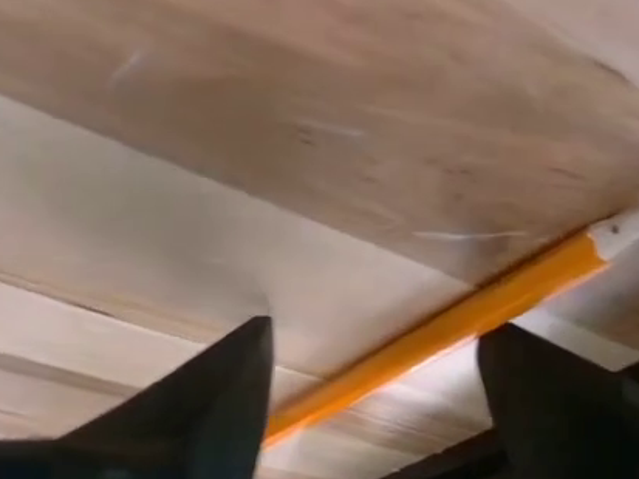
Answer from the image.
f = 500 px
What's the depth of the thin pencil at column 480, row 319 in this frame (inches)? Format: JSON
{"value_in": 4.0}
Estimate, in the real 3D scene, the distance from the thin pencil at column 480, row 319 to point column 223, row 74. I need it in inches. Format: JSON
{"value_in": 2.7}
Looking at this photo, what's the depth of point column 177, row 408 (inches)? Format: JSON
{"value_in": 2.5}
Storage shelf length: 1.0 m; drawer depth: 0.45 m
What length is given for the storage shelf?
1.0 m
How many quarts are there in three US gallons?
There are 12 quarts in three US gallons.
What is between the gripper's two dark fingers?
An orange pencil
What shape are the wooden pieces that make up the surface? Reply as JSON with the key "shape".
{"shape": "long straight strips"}
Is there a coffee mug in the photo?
No, there is no coffee mug in the photo.
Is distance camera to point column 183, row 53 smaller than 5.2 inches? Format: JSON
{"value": true}
